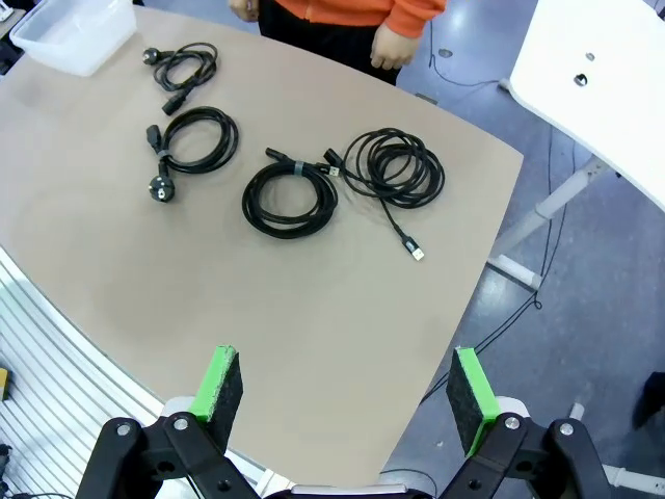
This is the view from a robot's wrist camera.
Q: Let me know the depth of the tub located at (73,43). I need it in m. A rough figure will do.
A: Its depth is about 0.50 m.
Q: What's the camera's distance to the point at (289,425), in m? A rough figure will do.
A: It's roughly 0.43 m from the lens.
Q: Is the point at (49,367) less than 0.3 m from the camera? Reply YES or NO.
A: NO
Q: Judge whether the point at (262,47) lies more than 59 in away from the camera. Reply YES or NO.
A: NO
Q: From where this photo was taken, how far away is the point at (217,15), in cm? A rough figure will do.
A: Close to 189 cm.
